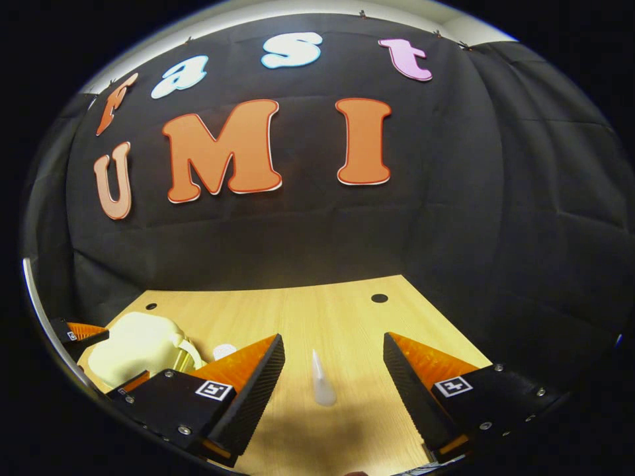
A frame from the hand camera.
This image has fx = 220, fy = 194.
Along the viewing direction, how far away is the point at x=434, y=112? 50.7 centimetres.
The point at x=362, y=373 to the point at x=338, y=139, how far? 64.3 centimetres.
Of the point at x=375, y=139 and the point at x=228, y=389, which sits deeper in the scene? The point at x=375, y=139.
Which one is closer up, the point at x=338, y=139 or the point at x=362, y=373? The point at x=362, y=373.
If I'm looking through this camera, how far away is the point at x=489, y=306? 55.9 centimetres.
how far away is the point at x=454, y=242 from the point at x=489, y=306 32.5 centimetres.
Camera distance of the point at x=454, y=242? 65.2 centimetres.
